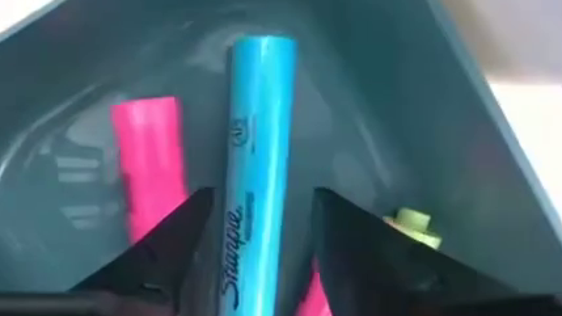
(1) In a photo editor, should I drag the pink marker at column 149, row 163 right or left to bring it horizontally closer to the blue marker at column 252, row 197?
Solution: Right
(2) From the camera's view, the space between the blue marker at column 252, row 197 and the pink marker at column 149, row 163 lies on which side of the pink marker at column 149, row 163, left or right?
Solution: Right
